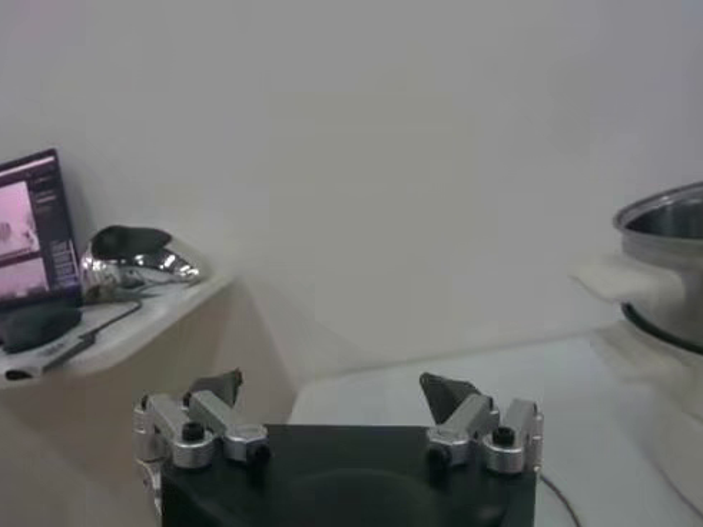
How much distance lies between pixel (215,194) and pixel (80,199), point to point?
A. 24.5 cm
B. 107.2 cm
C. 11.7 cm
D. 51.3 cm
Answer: A
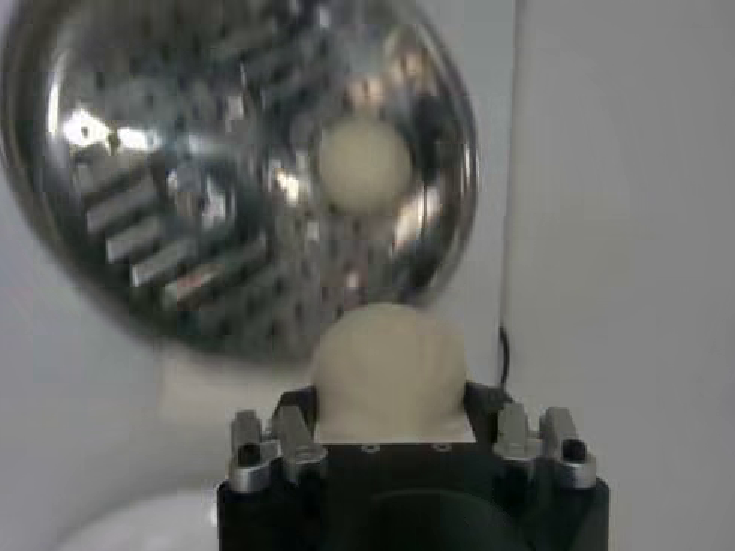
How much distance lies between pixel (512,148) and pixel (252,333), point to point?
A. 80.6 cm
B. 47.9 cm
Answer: B
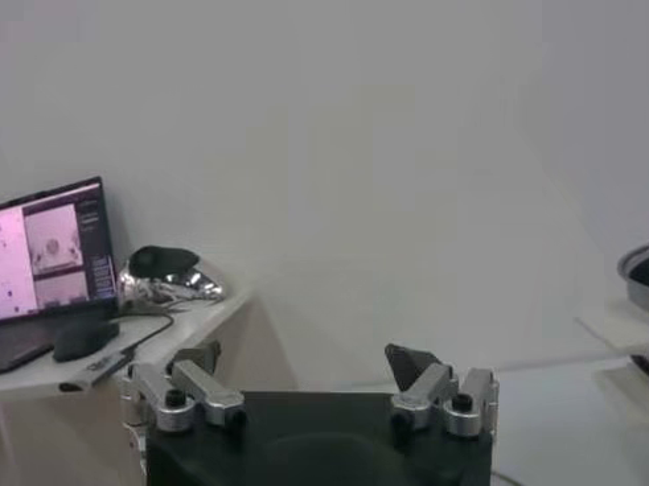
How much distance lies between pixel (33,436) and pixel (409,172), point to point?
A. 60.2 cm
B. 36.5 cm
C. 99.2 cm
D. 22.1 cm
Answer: C
